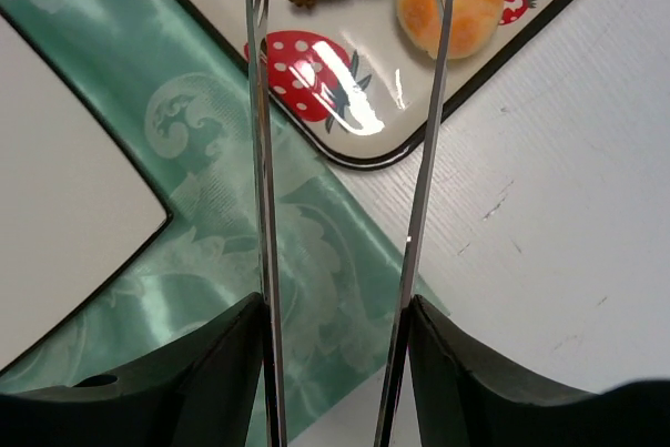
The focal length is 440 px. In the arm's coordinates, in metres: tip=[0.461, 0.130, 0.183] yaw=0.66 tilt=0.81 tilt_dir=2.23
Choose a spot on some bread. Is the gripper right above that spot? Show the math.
Bread: pixel (479, 2)
Going straight down, the gripper lands at: (346, 261)
Offset right in the picture ≈ 0.079 m
Offset up in the picture ≈ 0.159 m
Picture right, in the arm's axes = (cos(yaw), sin(yaw)) = (cos(0.66), sin(0.66)) = (0.790, 0.613)
Picture up, in the arm's axes = (-sin(yaw), cos(yaw)) = (-0.613, 0.790)
Move = offset right × picture right + offset up × picture up = 0.079 × (0.790, 0.613) + 0.159 × (-0.613, 0.790) = (-0.035, 0.174) m
New position = tip + move = (0.461, 0.130) + (-0.035, 0.174) = (0.426, 0.304) m
Distance to move = √((-0.035)² + 0.174²) = 0.177 m
Lined up (within 0.02 m)? 0.177 ≥ 0.02, so no
